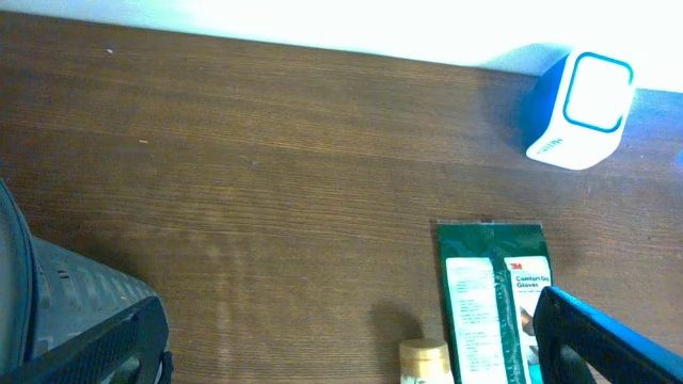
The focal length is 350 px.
How far am I from the green packet, measured at the fingertips? (in centimeters) 35.8 cm
